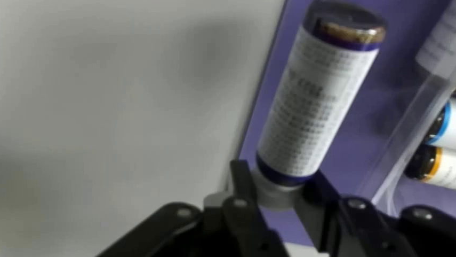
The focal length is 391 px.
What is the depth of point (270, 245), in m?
0.097
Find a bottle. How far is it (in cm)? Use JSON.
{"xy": [318, 101], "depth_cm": 12.6}
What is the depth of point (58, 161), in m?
0.244
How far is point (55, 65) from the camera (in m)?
0.202
